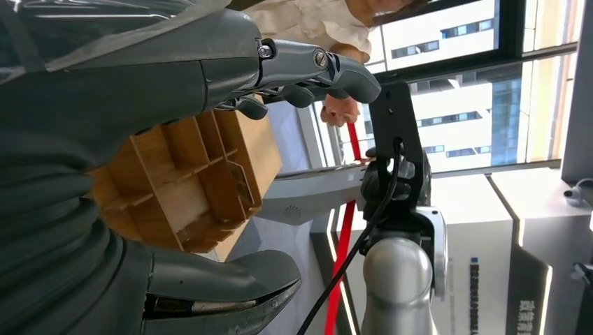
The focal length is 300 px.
> Along the viewing direction, how far away is point <499, 58> (m)?
approx. 2.31 m
